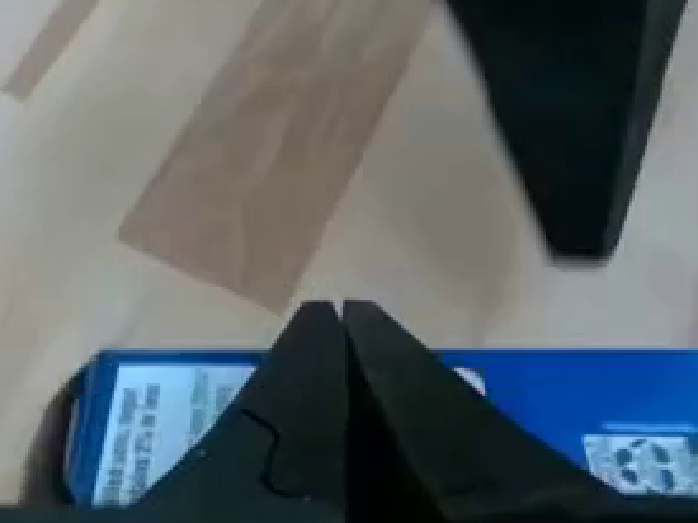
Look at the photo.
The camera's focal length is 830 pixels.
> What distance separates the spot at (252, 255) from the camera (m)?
0.200 metres.
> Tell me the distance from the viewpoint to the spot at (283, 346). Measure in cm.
9.0 centimetres.
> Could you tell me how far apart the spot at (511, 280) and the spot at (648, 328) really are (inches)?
1.3 inches.
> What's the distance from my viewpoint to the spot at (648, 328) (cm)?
20.2 centimetres.
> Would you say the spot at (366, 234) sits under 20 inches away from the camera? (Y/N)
Y.
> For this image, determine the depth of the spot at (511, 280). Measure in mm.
204 millimetres.
